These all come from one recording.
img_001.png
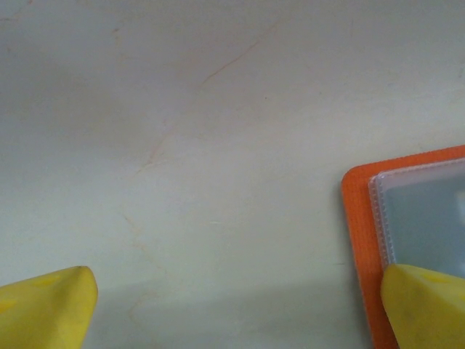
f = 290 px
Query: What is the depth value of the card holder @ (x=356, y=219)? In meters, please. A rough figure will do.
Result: 0.11 m
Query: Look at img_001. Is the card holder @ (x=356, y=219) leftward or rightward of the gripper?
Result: right
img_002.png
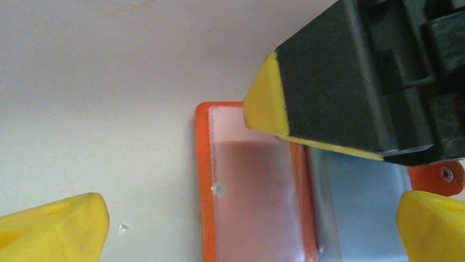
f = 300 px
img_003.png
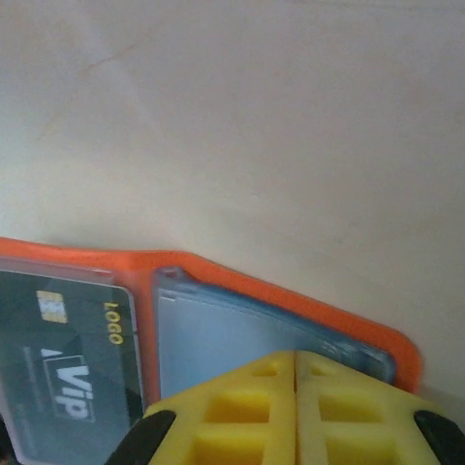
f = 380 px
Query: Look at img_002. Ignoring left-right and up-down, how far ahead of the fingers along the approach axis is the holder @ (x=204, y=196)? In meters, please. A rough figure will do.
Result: 0.06 m
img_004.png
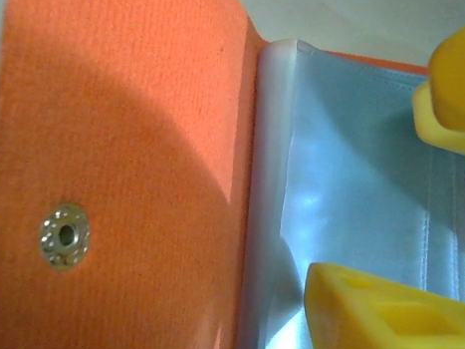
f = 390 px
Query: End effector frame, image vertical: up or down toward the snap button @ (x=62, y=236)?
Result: up
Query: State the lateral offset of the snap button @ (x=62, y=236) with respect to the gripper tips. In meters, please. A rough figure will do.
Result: left: 0.02 m
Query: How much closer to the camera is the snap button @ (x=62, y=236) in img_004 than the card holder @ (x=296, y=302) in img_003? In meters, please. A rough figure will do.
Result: 0.04 m
